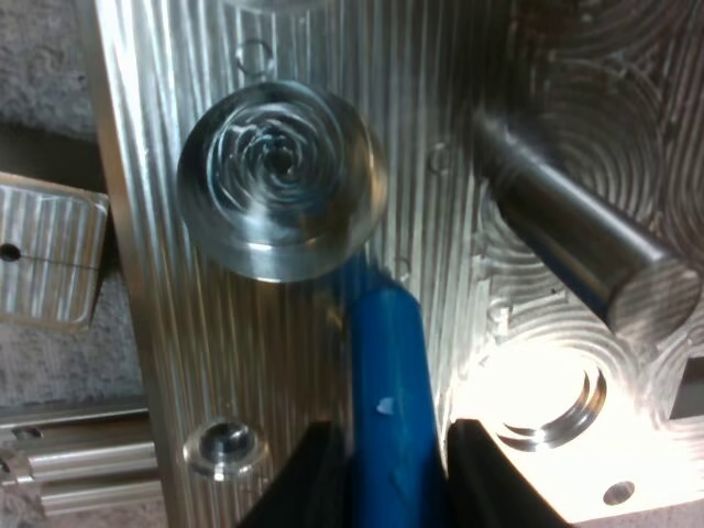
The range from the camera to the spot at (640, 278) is 0.106 m.
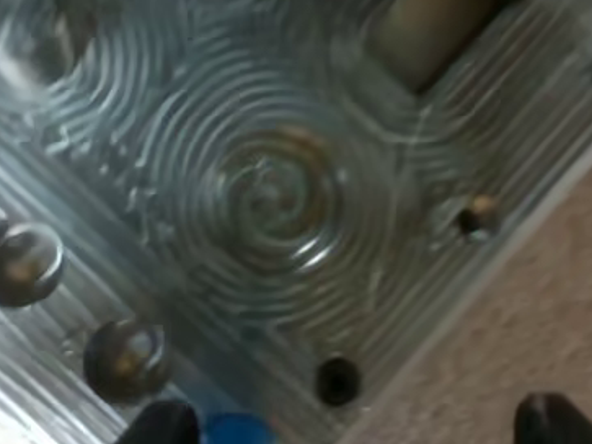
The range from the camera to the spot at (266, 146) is 0.213 m.
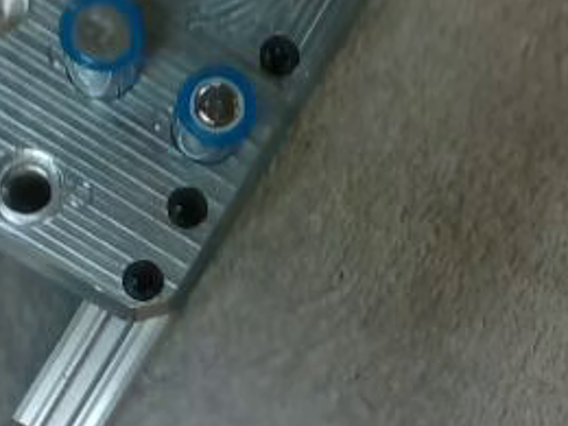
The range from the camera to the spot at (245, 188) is 0.351 m.
